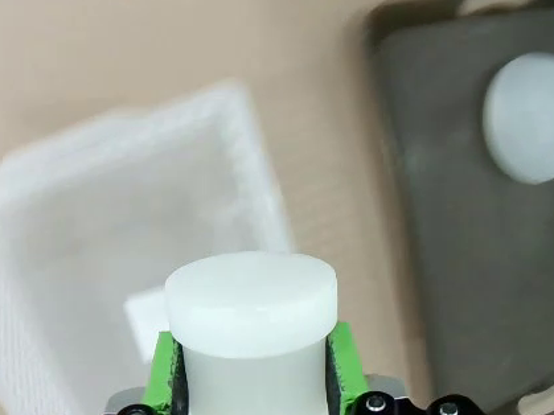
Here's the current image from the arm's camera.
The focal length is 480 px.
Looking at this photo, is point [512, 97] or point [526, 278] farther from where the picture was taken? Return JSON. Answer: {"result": "point [526, 278]"}
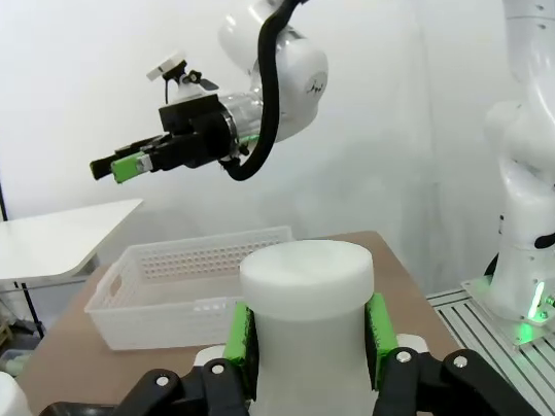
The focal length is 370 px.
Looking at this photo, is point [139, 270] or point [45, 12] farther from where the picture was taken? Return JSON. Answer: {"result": "point [45, 12]"}
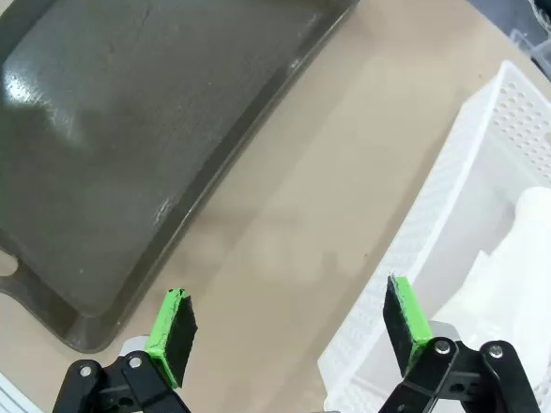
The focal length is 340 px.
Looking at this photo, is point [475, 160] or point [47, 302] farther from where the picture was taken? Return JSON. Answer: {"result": "point [475, 160]"}
